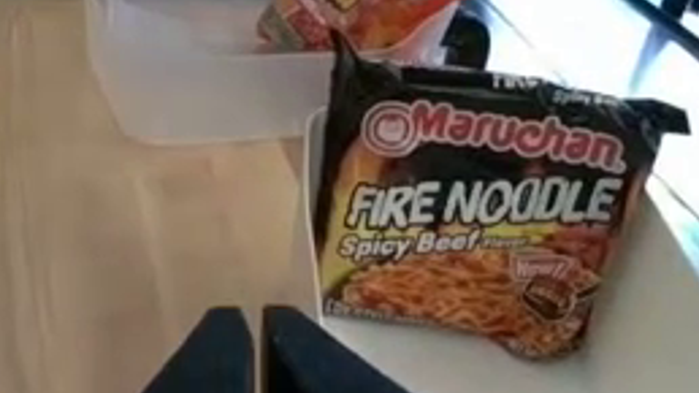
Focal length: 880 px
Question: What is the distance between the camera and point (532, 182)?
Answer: About 37 centimeters.

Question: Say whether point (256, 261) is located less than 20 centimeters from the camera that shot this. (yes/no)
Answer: No.

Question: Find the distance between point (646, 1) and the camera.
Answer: About 339 centimeters.

